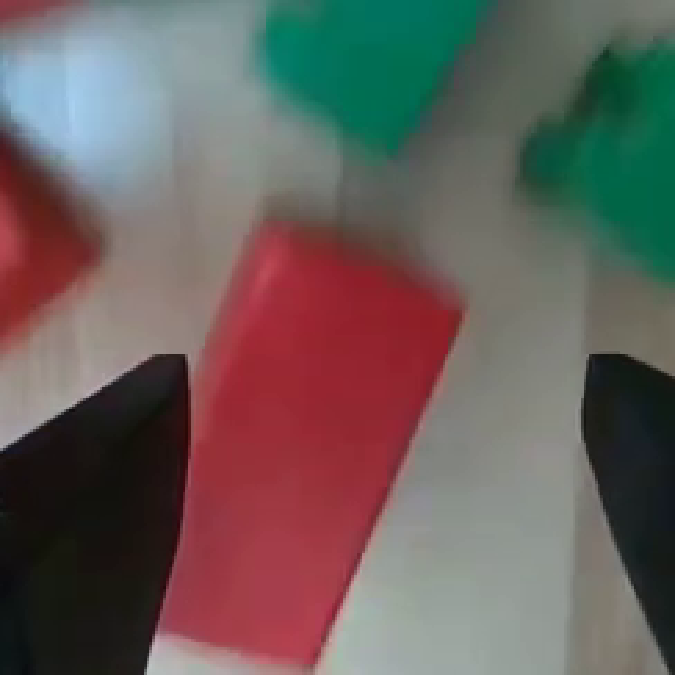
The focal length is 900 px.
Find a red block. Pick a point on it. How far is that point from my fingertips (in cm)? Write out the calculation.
Where the fingertips would meet: at (389, 397), depth ≈ 11.0 cm
Red block: at (300, 424), depth ≈ 12.0 cm
Forward = object depth − fingertip depth = 12.0 − 11.0 = 1.0 cm
Right of the fingertips ≈ -1.1 cm
Down from the fingertips ≈ 0.5 cm
Straight-line distance = √(forward² + right² + down²) = √(1.0² + (-1.1)² + 0.5²) = 1.6 cm
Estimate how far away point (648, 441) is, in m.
0.09
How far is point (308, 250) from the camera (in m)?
0.12
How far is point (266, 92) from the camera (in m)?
0.15
